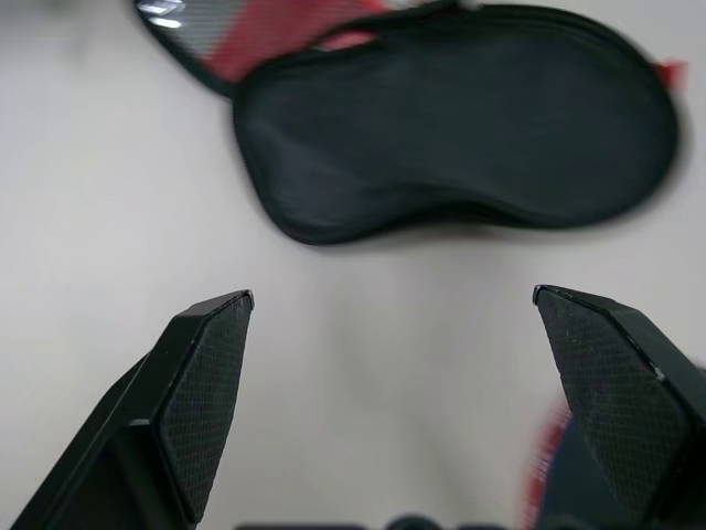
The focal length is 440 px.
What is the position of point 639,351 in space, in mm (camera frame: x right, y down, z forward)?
(47, 14, 69)

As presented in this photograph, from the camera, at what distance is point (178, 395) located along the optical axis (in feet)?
0.21

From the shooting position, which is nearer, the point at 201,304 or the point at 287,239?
the point at 201,304

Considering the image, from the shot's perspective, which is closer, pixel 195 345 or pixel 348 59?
pixel 195 345

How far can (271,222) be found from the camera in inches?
8.62

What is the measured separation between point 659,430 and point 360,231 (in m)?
0.16

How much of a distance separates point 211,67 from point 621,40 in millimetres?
260

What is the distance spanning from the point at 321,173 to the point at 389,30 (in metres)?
0.11

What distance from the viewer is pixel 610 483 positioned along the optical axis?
0.07m

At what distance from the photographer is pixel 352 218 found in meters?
0.21

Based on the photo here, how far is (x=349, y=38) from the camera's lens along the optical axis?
0.26 meters

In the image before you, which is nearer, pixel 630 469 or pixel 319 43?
pixel 630 469

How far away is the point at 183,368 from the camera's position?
67mm

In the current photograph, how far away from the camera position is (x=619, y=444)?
0.07 m

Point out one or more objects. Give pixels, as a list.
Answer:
- case [453, 122]

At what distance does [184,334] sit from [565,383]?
78 mm

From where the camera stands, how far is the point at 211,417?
7.6cm

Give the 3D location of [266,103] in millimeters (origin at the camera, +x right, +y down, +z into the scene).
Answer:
(-43, -87, 233)
